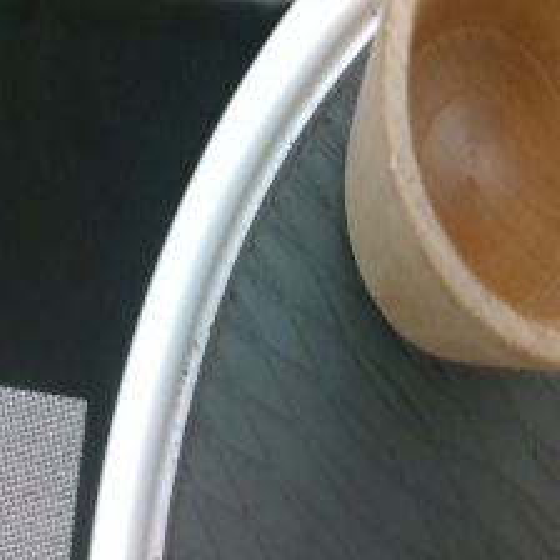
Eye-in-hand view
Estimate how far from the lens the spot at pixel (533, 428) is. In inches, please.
6.4 inches

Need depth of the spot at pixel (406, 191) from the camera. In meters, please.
0.094 meters

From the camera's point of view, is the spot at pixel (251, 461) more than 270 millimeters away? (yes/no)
no

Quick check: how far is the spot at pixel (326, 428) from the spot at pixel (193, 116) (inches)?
8.7 inches

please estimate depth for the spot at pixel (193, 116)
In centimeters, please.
35.3 centimeters

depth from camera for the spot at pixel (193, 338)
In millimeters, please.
158 millimeters

